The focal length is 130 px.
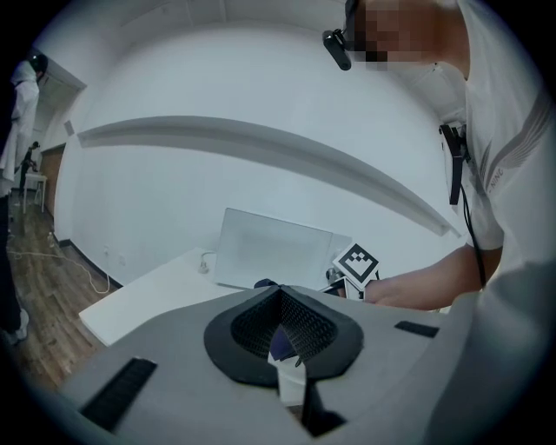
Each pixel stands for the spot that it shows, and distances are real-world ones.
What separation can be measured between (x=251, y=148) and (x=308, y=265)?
80.1 cm

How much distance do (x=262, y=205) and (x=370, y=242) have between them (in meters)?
0.915

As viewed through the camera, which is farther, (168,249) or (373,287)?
(168,249)

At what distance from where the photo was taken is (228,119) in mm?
613

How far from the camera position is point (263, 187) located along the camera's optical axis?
83.3 centimetres

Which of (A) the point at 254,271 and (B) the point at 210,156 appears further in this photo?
(B) the point at 210,156

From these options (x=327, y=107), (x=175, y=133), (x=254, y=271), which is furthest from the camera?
(x=175, y=133)

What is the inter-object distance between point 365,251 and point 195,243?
941mm

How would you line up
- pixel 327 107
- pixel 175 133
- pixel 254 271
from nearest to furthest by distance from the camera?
pixel 254 271, pixel 327 107, pixel 175 133

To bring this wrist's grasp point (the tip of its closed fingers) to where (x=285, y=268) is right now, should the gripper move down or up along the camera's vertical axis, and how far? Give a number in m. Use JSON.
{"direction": "down", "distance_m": 0.102}

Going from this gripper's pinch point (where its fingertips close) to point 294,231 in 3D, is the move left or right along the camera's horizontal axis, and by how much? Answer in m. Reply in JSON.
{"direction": "right", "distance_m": 0.045}

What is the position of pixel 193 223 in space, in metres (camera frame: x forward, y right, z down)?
(0.799, -0.576, 0.012)

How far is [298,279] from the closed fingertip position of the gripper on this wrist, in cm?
35.9

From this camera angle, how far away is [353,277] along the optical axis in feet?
0.639

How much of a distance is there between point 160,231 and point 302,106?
1292 millimetres

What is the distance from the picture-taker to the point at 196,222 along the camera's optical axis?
0.801m

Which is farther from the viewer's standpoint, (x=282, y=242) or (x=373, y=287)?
(x=282, y=242)

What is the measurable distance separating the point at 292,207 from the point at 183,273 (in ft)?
2.286

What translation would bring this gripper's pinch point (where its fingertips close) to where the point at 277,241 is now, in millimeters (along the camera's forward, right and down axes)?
(297, -10, 7)

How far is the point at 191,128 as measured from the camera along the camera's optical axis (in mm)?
731

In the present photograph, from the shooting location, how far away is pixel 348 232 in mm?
919

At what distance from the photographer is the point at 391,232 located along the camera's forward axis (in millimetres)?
971

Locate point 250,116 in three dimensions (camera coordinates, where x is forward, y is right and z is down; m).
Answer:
(0.621, -0.157, -0.600)

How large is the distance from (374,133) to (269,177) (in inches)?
32.51

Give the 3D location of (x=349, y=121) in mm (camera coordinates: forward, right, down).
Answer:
(675, 471, -667)

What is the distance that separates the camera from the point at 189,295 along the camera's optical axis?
0.300 m

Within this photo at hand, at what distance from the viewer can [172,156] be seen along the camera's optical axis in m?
0.747
